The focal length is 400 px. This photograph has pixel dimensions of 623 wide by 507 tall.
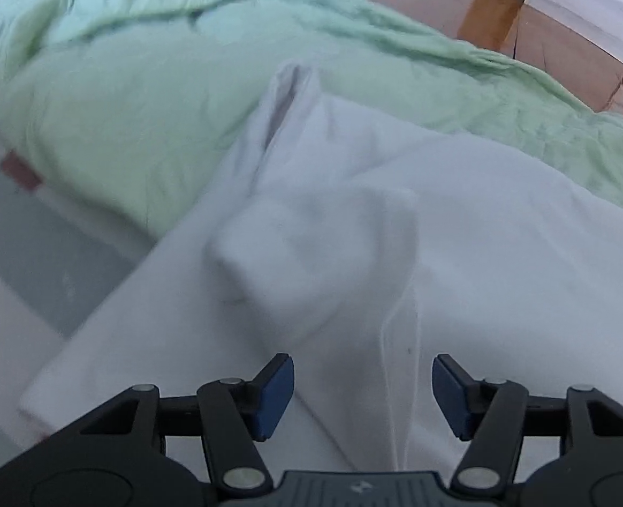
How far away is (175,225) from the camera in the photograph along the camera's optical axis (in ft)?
0.730

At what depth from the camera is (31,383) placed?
0.571ft

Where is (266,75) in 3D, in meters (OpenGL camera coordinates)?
(-0.038, 0.140, -0.295)

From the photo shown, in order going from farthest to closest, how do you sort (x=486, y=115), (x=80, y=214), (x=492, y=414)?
(x=486, y=115) > (x=80, y=214) > (x=492, y=414)

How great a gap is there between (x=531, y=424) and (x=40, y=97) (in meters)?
0.381

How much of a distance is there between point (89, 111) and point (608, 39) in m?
1.497

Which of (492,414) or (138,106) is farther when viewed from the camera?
(138,106)

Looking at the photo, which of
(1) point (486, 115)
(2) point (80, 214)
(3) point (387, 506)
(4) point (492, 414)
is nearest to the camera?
(3) point (387, 506)

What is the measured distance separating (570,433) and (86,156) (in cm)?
29.6

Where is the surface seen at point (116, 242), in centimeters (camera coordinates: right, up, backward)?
(-12.6, 0.9, -23.9)

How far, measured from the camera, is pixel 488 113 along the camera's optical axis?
36.3 centimetres

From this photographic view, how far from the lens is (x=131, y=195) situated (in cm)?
23.3

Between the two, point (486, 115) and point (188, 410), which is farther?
point (486, 115)

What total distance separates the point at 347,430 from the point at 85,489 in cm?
12.9

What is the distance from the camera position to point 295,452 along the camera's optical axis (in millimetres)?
162

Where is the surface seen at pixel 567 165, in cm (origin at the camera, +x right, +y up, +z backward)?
(25.2, 9.5, -34.0)

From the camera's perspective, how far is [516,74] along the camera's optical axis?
0.420 meters

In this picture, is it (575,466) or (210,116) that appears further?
(210,116)

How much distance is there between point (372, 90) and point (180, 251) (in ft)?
0.760

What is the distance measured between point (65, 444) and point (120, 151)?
226mm

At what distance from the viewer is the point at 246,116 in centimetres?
27.2

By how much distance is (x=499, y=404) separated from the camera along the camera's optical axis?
0.272ft

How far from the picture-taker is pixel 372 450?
158 mm
